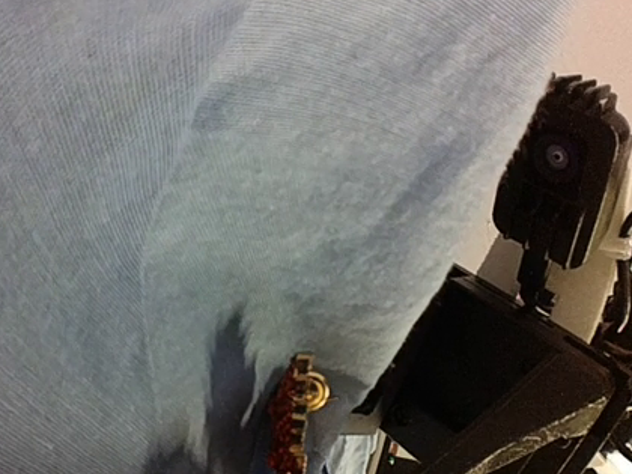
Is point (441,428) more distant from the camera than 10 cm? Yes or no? Yes
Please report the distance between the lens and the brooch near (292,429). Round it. Somewhere near 9 cm.
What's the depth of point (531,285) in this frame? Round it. Roughly 17 cm.
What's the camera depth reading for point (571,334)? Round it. The camera is 16 cm from point (571,334).
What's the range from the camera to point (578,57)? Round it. Looks like 63 cm.
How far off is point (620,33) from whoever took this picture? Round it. Estimated at 60 cm.
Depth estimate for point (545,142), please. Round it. Estimated at 14 cm.
